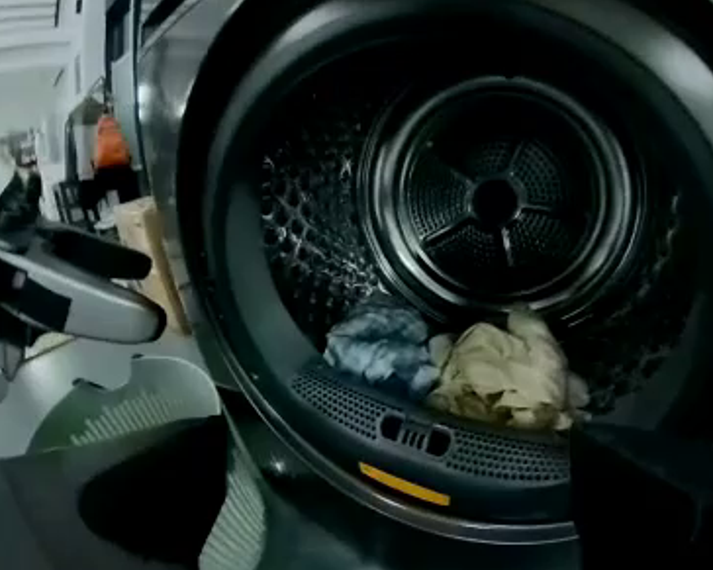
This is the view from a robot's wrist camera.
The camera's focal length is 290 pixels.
Which is closest to the camera between the point at [288, 398] and the point at [222, 408]?
Answer:
point at [288, 398]
Which is closest to the camera between the point at [263, 404] and the point at [322, 330]?
Answer:
point at [263, 404]
Which is closest to the camera between the point at [134, 420] and the point at [124, 236]?
Answer:
point at [134, 420]
Between the point at [222, 408] and the point at [322, 330], how far is it in centimetres? A rough figure will do. Just the number.
Answer:
18
